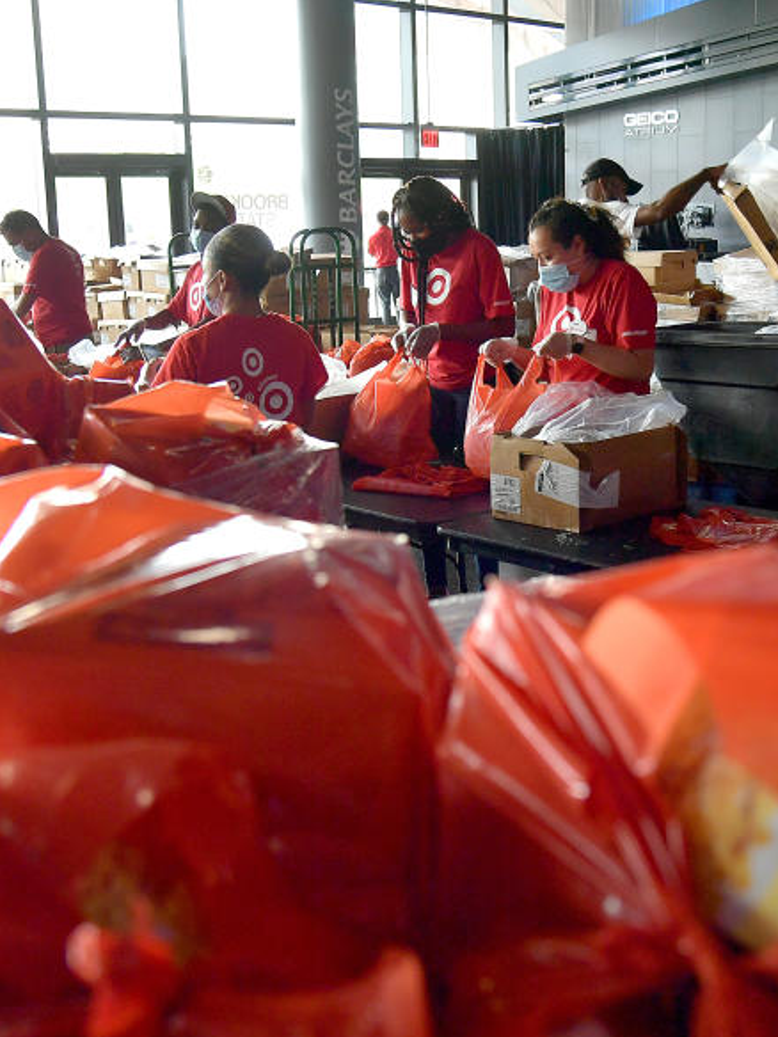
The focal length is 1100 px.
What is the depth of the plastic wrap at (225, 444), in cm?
158.7
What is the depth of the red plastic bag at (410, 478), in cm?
310.9
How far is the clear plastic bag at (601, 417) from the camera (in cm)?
278.3
